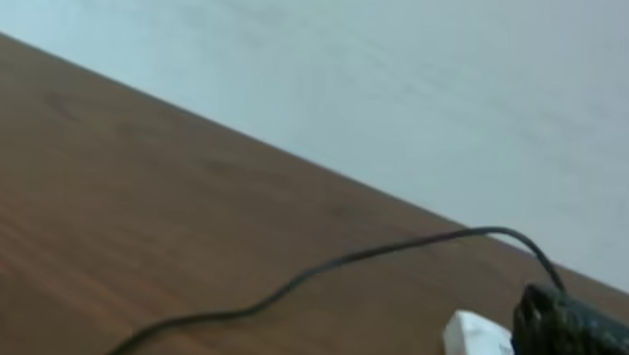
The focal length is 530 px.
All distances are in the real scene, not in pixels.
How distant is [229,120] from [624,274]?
48.0cm

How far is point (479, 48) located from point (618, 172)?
198mm

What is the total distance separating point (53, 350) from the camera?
296 millimetres

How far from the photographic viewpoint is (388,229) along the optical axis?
0.579 m

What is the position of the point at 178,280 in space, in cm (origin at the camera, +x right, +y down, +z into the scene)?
(-10.1, 7.6, 38.8)

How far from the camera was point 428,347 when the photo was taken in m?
0.440

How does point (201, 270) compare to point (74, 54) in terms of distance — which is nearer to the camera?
point (201, 270)

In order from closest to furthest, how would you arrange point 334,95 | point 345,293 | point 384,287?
point 345,293 < point 384,287 < point 334,95

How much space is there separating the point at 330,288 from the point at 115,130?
0.901 ft

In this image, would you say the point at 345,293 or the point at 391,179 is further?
the point at 391,179

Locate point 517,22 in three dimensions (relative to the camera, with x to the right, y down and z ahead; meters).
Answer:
(0.200, -0.156, 0.558)

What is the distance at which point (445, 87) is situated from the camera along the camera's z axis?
1.942 feet

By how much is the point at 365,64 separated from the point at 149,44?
25.5cm

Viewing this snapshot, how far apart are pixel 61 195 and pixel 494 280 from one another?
0.424 metres

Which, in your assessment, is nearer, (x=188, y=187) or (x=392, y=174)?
(x=188, y=187)

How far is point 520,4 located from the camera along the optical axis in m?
0.551

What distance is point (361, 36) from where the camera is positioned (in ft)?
1.901

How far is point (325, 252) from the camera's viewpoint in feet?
1.631

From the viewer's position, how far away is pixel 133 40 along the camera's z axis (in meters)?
0.610

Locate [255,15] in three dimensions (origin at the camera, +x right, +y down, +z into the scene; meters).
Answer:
(-0.066, -0.181, 0.582)

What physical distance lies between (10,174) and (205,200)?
171 mm

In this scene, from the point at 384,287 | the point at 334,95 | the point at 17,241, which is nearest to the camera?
the point at 17,241

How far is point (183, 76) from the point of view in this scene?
0.621 meters
